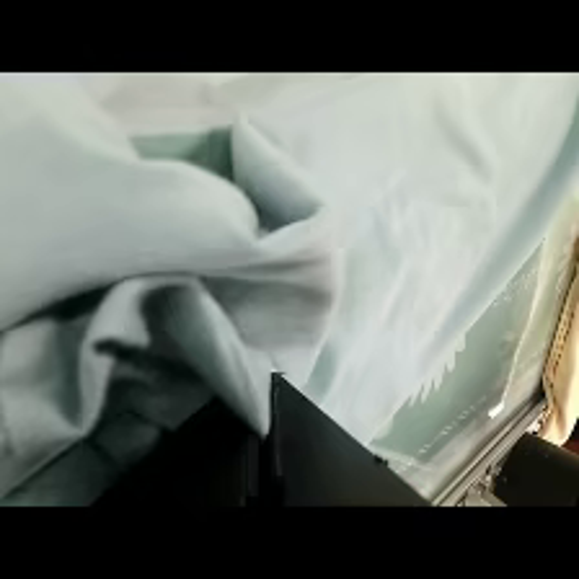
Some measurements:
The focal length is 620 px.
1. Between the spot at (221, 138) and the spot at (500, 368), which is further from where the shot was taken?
The spot at (500, 368)
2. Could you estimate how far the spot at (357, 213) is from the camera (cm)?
29.2 centimeters
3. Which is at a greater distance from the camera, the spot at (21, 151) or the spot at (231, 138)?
The spot at (231, 138)
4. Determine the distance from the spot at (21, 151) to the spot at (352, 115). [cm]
15.3 centimeters
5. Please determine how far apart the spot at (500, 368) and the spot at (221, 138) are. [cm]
44.6 centimeters
